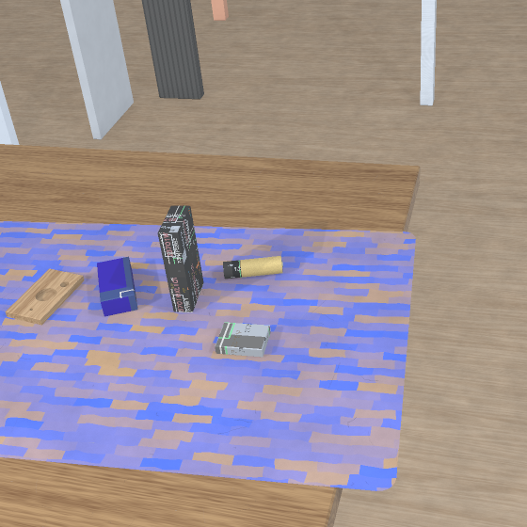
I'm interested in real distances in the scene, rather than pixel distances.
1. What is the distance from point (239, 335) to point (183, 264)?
99 millimeters.
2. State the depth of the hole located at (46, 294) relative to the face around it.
6 millimeters.
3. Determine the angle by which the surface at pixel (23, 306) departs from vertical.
90°.
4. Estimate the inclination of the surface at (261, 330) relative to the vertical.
89°.
